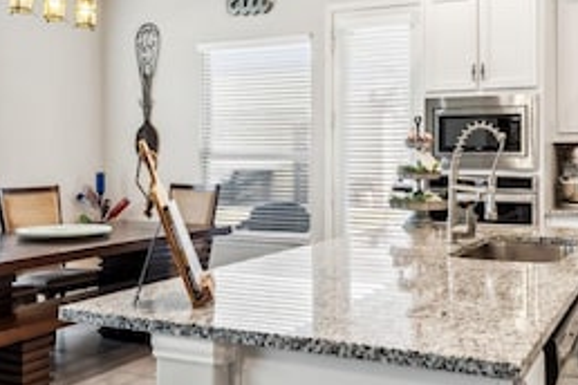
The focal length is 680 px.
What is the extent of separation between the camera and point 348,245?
2614 mm

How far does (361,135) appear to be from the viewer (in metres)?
5.09

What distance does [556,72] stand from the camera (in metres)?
4.04

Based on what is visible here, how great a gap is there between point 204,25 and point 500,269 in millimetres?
4454

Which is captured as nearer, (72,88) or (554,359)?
(554,359)

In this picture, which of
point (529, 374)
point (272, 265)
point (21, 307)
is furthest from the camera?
point (21, 307)

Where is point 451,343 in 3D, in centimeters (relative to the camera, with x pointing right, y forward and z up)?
(30, 124, -27)

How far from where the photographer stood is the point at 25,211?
476 cm

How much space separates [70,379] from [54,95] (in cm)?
290

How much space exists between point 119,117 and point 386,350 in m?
5.55

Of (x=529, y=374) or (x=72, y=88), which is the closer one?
(x=529, y=374)

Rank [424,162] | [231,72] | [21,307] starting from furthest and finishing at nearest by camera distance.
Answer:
[231,72]
[21,307]
[424,162]

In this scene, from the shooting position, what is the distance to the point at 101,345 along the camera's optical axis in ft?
15.1

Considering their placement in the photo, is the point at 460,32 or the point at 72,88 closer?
the point at 460,32

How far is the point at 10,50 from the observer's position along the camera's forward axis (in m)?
5.62

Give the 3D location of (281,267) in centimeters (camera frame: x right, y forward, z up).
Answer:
(-1, 215, -23)

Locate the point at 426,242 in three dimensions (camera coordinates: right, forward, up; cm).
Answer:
(53, 255, -19)

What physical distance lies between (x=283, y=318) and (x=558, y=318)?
0.60 m

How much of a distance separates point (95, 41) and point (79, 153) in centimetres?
104

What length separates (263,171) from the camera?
5.70 m

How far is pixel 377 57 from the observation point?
500 cm

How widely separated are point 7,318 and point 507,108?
2896 mm

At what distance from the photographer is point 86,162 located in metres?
6.37
